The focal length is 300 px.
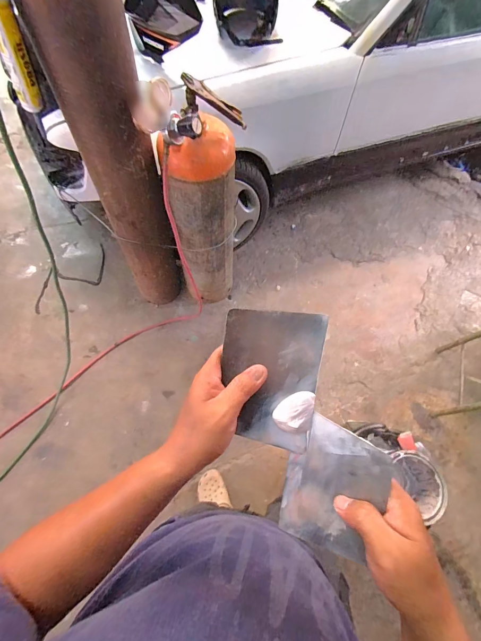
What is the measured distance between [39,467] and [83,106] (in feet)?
4.683

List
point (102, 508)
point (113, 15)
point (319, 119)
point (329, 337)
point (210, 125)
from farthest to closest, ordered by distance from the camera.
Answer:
point (329, 337), point (319, 119), point (210, 125), point (113, 15), point (102, 508)

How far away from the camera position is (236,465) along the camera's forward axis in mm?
1302

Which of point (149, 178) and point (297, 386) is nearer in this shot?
point (297, 386)

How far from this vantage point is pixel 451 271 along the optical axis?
1.858 meters

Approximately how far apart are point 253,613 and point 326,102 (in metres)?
1.663

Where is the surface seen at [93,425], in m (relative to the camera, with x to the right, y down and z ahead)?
(-0.698, 0.498, 1.444)

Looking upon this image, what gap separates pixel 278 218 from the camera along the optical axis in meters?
1.990

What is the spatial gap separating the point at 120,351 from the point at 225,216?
860 mm

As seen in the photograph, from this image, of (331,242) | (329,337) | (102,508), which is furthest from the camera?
(331,242)

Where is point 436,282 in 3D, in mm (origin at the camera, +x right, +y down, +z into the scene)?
(1179, -228, 1827)

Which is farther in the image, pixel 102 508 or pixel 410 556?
pixel 102 508

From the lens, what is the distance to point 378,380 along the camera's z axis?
1495mm

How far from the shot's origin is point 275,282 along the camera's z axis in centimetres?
174.6

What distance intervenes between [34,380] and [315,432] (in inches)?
60.08

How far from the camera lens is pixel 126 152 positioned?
0.889 m

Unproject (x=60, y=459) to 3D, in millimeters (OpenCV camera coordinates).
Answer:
(-823, 636, 1392)

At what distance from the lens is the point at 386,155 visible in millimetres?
1994

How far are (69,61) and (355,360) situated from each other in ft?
5.031

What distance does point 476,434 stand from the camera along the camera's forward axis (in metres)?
1.424

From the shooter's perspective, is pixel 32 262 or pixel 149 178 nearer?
pixel 149 178

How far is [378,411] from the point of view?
1441 mm

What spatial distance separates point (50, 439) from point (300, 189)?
5.850 ft
